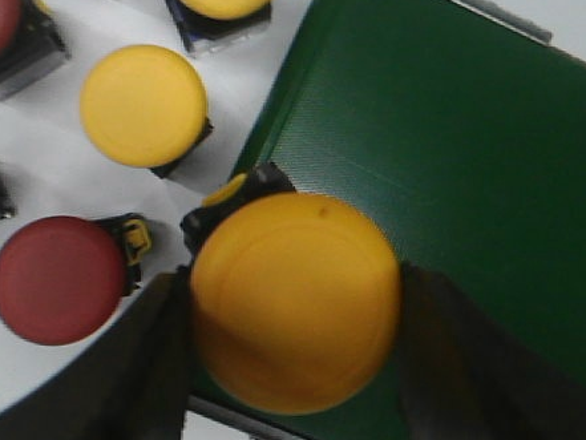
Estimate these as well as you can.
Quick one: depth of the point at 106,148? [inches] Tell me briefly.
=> The camera is separated from the point at 106,148 by 7.7in.
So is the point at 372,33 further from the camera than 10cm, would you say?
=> yes
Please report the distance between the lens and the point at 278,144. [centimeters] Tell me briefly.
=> The distance between the lens and the point at 278,144 is 20.9cm.
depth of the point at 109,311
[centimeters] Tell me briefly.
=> From the lens, the point at 109,311 is about 20.0cm away.
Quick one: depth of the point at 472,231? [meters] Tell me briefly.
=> Looking through the camera, the point at 472,231 is about 0.219m away.
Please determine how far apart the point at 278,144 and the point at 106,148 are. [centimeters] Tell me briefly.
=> Going straight from the point at 278,144 to the point at 106,148 covers 5.3cm.
